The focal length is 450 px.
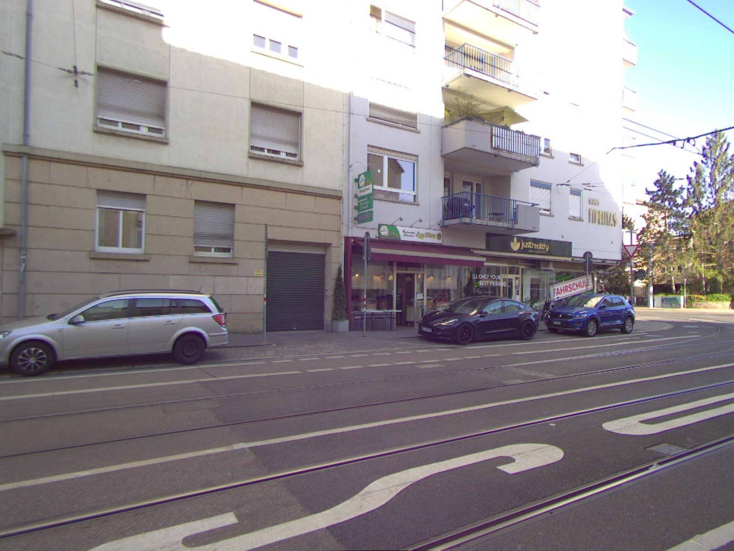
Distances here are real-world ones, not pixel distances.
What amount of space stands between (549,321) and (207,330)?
12.9 m

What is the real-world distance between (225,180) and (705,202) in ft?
187

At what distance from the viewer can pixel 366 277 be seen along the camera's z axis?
1761cm

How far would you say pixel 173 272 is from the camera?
13.3m

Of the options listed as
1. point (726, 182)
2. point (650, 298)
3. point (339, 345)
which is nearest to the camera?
point (339, 345)

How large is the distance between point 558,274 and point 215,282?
61.0 ft

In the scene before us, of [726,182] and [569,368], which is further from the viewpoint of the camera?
[726,182]

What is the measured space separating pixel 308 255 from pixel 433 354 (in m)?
6.97

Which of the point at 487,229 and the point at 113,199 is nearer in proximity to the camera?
the point at 113,199

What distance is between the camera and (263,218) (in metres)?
14.6

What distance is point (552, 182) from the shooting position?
22.1 m

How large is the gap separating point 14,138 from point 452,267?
1525 cm

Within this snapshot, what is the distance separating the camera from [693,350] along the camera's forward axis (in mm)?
10897

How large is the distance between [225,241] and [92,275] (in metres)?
3.66

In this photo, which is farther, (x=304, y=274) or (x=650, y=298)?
(x=650, y=298)

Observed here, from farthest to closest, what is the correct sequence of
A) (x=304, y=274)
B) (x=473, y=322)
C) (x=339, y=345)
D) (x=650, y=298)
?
(x=650, y=298), (x=304, y=274), (x=473, y=322), (x=339, y=345)

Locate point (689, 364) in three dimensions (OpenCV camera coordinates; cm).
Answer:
(641, 170, 878)

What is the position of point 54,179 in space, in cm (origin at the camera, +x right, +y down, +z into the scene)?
(-804, -237, 1190)

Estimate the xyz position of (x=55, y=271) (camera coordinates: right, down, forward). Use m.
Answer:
(-8.02, -0.10, 11.89)

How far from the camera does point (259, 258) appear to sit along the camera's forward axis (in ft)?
48.0

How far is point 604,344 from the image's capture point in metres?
12.5

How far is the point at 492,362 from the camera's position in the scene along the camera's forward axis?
9067mm

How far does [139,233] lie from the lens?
13.1 meters
